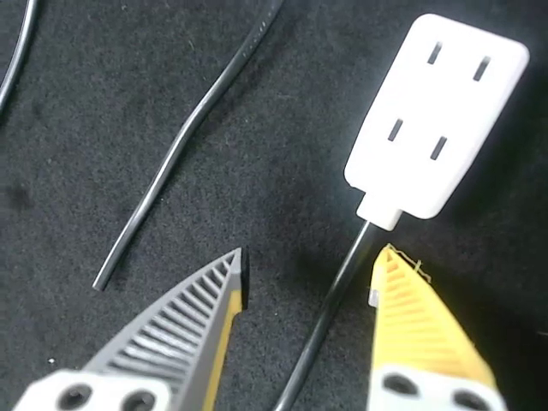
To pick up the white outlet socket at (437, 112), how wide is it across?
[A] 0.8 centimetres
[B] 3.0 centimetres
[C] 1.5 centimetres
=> B
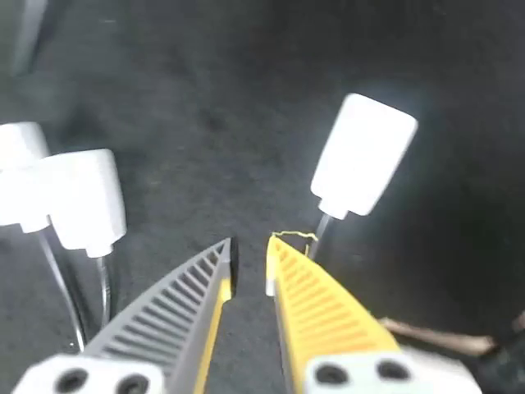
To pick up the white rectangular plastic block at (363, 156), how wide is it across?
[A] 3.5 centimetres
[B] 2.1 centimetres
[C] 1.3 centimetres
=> A
